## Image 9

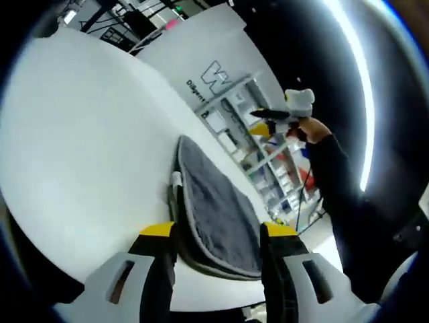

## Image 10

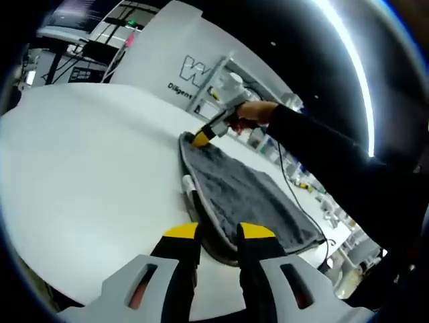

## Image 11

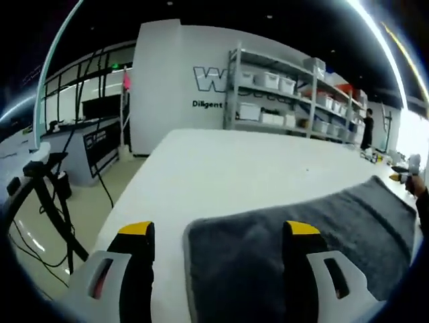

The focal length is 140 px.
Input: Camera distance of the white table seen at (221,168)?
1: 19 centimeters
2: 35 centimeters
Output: 2
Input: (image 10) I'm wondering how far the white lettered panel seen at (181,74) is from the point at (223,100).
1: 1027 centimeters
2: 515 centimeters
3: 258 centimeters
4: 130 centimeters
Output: 3
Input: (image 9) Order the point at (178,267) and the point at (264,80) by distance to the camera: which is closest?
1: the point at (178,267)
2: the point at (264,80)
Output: 1
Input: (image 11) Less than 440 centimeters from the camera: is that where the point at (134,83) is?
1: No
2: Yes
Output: 2
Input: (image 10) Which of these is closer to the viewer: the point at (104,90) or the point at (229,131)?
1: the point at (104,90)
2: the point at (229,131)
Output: 1
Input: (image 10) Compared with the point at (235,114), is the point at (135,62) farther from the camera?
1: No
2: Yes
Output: 2
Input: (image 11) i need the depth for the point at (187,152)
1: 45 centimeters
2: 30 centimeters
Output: 1
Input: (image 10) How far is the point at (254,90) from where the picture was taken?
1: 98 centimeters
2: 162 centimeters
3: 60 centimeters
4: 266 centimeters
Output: 4
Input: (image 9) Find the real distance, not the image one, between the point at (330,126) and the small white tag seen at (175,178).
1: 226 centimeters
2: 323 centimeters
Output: 2
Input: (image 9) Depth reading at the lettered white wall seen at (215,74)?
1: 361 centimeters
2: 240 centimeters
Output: 2
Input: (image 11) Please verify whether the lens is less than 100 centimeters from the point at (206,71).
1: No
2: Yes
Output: 1
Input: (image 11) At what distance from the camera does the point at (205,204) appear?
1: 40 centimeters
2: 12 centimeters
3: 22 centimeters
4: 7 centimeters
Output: 3
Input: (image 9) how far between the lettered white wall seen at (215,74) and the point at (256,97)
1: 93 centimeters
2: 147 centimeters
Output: 1
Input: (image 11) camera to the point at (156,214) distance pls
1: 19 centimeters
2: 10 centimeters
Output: 1
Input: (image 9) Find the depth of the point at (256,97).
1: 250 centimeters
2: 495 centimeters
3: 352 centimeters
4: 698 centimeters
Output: 1
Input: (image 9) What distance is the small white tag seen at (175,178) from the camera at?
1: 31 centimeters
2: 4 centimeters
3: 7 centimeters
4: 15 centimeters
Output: 4
